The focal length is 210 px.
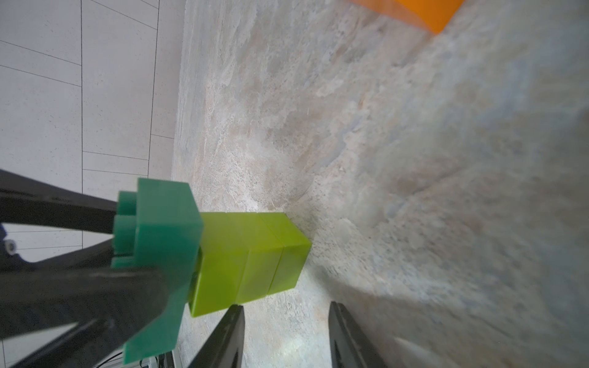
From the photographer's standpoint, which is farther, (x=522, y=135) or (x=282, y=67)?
(x=282, y=67)

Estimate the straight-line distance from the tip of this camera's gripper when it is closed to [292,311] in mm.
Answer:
32

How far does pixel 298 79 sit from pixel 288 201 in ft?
0.229

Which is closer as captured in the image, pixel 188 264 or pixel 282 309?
pixel 188 264

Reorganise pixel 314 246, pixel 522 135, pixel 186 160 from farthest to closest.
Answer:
pixel 186 160 > pixel 314 246 > pixel 522 135

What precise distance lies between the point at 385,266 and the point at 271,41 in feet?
0.520

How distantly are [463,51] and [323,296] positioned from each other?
0.339 feet

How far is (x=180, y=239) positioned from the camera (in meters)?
0.075

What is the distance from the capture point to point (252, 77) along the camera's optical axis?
17.8 centimetres

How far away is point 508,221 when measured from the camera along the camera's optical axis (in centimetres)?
5.4

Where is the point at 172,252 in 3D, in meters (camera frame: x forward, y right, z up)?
(0.076, -0.041, -0.020)

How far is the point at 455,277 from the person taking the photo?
0.204 feet

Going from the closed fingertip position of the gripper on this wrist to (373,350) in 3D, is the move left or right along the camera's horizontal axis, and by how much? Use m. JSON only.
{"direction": "right", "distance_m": 0.027}

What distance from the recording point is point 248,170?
0.177 m

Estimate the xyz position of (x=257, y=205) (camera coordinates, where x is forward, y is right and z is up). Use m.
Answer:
(0.163, -0.022, -0.008)

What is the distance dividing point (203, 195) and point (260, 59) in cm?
17.9

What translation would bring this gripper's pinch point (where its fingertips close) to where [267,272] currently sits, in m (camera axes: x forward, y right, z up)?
(0.005, -0.009, 0.015)

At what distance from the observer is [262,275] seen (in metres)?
0.099

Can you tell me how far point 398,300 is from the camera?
0.075m

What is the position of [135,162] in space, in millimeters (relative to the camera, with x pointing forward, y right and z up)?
(519, -376, 76)

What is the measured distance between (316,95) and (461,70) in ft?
0.209

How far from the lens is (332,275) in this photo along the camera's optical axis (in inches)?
3.94

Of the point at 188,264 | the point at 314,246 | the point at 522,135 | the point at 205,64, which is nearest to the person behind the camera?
the point at 522,135

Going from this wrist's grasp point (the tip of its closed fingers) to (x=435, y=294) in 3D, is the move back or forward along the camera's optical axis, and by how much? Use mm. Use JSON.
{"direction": "back", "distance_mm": 29}

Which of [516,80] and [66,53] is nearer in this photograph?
[516,80]

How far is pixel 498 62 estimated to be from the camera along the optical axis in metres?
0.056

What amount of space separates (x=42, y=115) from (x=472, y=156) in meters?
0.663
